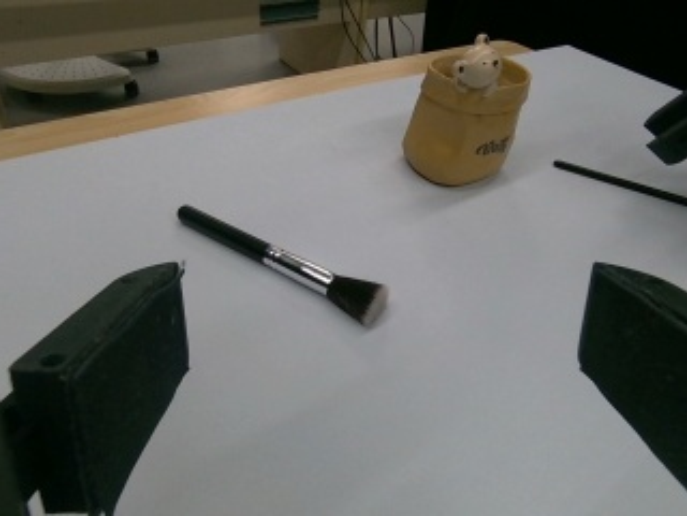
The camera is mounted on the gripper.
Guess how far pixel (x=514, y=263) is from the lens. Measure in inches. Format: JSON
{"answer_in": 11.9}
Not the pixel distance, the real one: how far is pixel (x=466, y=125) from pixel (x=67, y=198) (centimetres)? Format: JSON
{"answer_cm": 28.1}
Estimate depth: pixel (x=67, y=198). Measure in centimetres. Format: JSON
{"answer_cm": 31.6}
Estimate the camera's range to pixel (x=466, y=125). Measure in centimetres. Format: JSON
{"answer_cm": 32.7}
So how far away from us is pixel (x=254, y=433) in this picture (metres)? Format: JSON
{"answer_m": 0.204}
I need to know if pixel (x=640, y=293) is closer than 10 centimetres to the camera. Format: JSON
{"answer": true}
